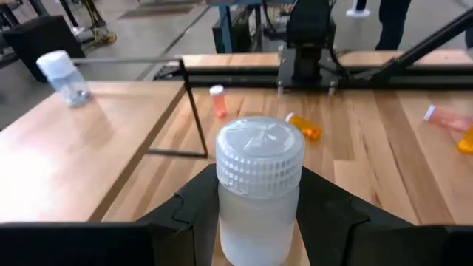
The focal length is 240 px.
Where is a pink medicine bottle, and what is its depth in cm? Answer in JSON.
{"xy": [217, 93], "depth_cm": 46.7}
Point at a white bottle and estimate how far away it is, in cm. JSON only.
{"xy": [55, 63], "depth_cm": 28.2}
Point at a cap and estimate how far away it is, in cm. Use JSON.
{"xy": [260, 145], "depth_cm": 8.4}
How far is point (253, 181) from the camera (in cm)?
8.1
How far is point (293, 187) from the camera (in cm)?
8.7
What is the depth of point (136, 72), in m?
2.732
